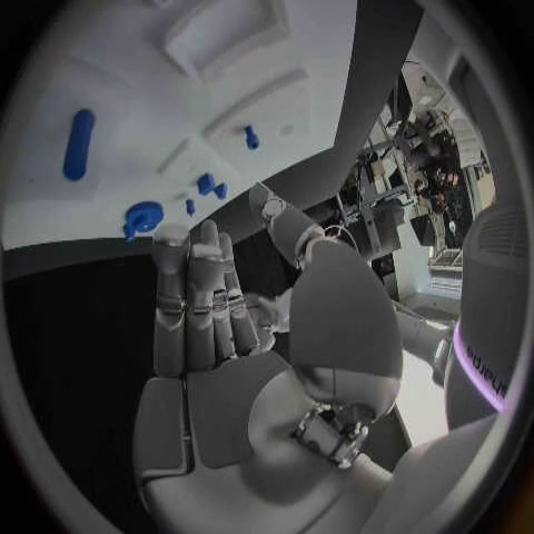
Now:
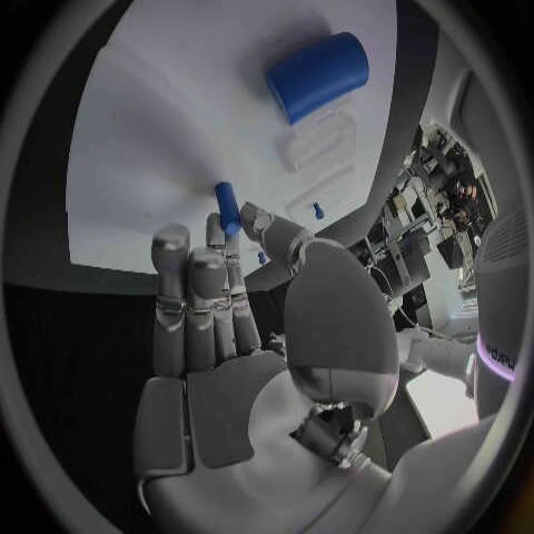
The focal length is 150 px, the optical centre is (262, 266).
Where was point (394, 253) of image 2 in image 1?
[366, 218]
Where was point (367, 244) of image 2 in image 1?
[339, 204]
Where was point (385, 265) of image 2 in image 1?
[356, 229]
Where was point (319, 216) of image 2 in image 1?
[252, 143]
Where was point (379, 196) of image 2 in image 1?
[352, 142]
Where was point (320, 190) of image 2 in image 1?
[251, 106]
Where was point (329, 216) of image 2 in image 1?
[281, 154]
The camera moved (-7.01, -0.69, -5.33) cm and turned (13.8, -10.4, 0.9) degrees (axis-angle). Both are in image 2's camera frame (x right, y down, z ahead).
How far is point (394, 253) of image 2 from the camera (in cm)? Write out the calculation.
In image 1: (366, 218)
Lens distortion: too large to triangulate
Depth ≈ 98.1 cm
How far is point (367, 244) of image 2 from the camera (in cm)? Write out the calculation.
In image 1: (339, 204)
Lens distortion: too large to triangulate
Depth ≈ 108.8 cm
